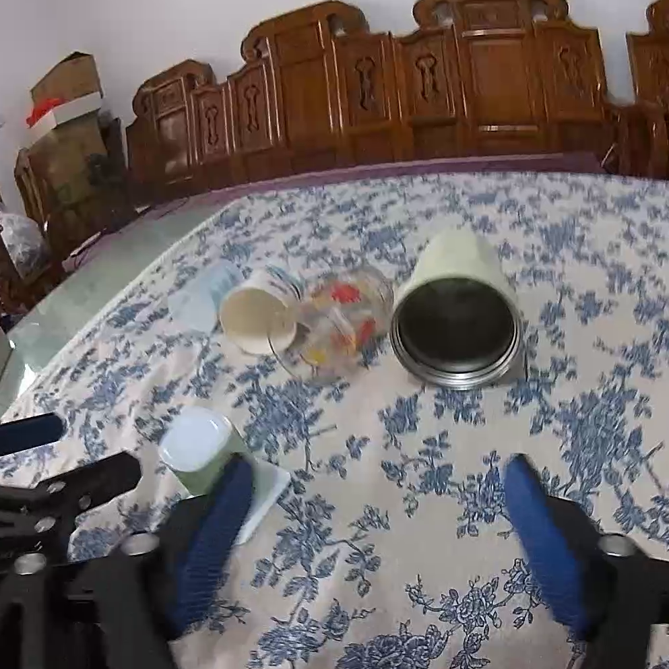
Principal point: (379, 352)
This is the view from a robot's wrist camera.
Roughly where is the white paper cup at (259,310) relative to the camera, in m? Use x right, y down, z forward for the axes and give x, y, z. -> (-0.106, -0.040, 0.356)
